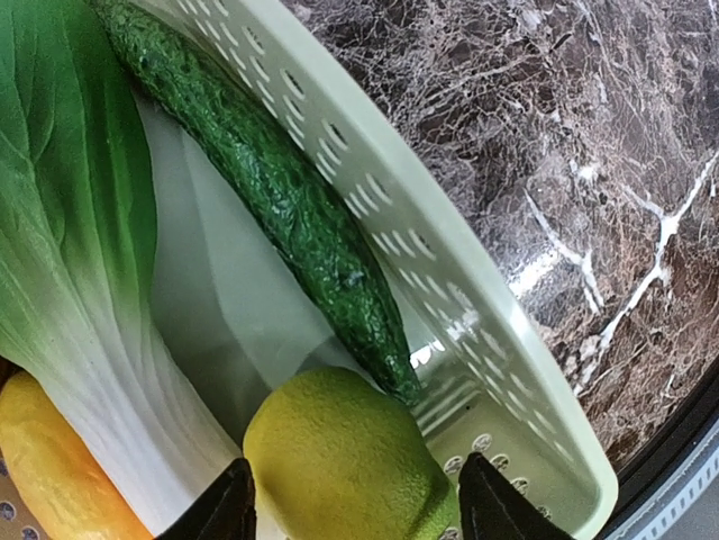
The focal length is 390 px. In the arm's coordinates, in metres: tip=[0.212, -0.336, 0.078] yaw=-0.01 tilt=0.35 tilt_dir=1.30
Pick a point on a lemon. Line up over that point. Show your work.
Lemon: pixel (345, 469)
Where the gripper would land: (359, 475)
Error right in the image ≈ -0.003 m
Error up in the image ≈ 0.003 m
Image right, in the arm's axes = (cos(yaw), sin(yaw)) = (cos(-0.01), sin(-0.01)) = (1.000, -0.010)
Image up, in the arm's axes = (-sin(yaw), cos(yaw)) = (0.010, 1.000)
Move = error right * image right + error up * image up = -0.003 * (1.000, -0.010) + 0.003 * (0.010, 1.000) = (-0.003, 0.003) m
New position = tip + move = (0.212, -0.336) + (-0.003, 0.003) = (0.209, -0.333) m
Distance to move = sqrt((-0.003)^2 + 0.003^2) = 0.004 m
Lined up to begin with (within 0.02 m)? 0.004 < 0.02, so yes
